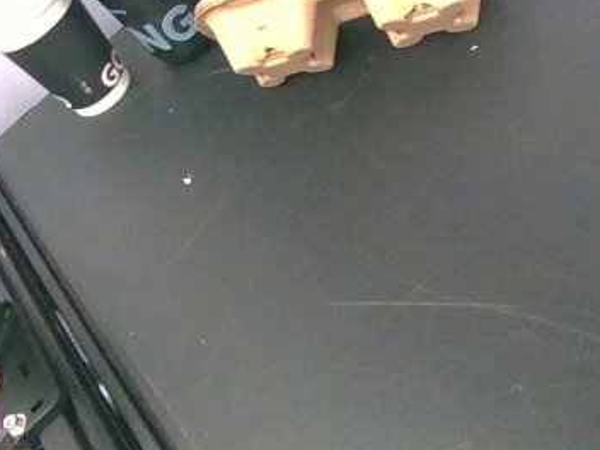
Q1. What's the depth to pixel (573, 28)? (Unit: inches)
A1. 17.0 in

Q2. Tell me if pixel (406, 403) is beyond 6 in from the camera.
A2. yes

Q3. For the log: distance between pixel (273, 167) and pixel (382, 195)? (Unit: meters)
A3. 0.092 m

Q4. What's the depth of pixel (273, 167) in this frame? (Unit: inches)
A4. 18.8 in

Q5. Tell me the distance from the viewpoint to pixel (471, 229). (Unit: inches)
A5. 15.0 in

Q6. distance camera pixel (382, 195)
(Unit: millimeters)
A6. 422 mm

